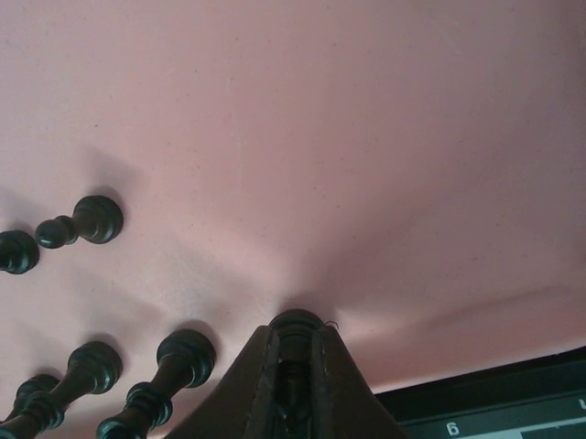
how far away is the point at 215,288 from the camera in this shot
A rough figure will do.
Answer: 4 inches
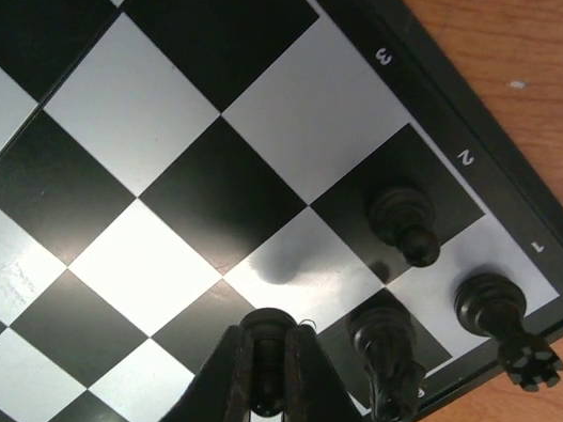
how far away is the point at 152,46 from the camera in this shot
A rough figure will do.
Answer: 4 inches
